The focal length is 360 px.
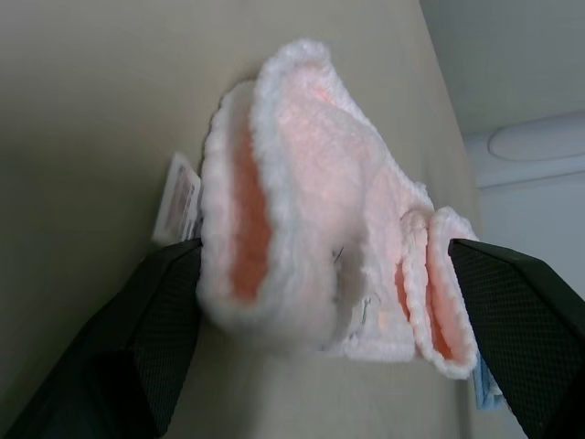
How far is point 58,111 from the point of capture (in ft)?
0.237

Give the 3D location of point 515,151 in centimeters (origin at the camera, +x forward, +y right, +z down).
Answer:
(85.5, 53.5, -16.7)

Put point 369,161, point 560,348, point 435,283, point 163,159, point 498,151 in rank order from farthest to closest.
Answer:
1. point 498,151
2. point 435,283
3. point 369,161
4. point 163,159
5. point 560,348

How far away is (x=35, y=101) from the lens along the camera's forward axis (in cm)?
6.9

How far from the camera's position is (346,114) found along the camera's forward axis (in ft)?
0.430

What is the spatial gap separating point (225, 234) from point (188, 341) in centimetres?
2.5

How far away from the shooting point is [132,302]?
0.063 m

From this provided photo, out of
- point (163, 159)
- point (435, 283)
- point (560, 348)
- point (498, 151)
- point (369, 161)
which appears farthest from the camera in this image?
point (498, 151)

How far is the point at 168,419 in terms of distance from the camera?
0.069 m

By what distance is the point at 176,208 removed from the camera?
0.292 feet

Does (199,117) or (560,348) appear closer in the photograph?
(560,348)

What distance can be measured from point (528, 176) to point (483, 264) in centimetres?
92.1

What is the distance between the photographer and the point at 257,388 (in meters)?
0.105

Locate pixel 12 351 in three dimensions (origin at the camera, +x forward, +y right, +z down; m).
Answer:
(0.062, -0.049, 0.023)

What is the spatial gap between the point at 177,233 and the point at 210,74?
53 mm

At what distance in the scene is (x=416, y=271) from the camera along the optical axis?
0.645 ft

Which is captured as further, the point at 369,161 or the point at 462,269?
the point at 369,161

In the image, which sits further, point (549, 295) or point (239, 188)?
point (239, 188)

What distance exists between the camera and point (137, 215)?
8.1cm

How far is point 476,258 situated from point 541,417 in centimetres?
3.6

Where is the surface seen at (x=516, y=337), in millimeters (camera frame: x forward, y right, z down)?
(73, 46, 24)

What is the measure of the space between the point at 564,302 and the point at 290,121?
3.02 inches

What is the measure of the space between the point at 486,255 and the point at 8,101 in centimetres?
10.5
